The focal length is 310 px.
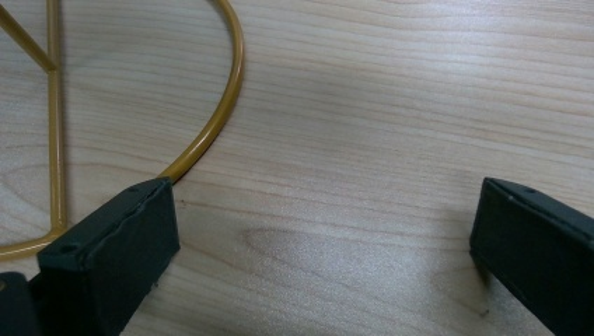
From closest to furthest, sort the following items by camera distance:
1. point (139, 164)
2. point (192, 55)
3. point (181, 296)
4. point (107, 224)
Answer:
point (107, 224) < point (181, 296) < point (139, 164) < point (192, 55)

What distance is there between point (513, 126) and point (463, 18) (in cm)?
6.9

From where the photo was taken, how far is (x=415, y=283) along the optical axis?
102 mm

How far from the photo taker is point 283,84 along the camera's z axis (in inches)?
5.58

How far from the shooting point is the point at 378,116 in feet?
0.436

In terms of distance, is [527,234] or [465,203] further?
[465,203]

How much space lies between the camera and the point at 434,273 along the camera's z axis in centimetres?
10.3

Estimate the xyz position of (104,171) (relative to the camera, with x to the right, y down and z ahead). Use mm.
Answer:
(-78, 2, 123)

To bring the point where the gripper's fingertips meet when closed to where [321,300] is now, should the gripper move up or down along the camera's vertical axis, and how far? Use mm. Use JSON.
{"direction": "down", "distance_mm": 37}

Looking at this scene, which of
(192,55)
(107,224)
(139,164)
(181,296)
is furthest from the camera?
(192,55)

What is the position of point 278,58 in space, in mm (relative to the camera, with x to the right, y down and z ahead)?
(-9, -54, 150)

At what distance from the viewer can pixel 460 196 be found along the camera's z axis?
11.5 centimetres

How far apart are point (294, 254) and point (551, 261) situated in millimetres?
70

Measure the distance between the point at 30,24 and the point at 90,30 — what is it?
3.4cm

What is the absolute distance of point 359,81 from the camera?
142 millimetres

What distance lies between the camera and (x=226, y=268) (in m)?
0.105

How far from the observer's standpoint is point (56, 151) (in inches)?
4.91

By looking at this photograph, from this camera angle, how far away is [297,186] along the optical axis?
0.389ft

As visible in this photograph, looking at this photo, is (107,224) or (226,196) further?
(226,196)

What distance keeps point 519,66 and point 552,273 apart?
12.0 centimetres

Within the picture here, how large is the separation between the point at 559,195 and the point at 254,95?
12.9 centimetres

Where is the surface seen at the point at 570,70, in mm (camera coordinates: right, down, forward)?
(130, -46, 143)

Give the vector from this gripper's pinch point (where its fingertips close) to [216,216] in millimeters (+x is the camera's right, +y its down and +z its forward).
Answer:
(-39, 12, 1)

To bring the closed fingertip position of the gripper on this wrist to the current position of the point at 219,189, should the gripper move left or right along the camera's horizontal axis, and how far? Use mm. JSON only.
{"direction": "left", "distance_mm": 39}

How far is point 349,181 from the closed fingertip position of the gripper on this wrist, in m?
0.014

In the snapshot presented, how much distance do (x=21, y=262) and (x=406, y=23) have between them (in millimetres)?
192

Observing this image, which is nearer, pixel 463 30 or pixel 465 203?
pixel 465 203
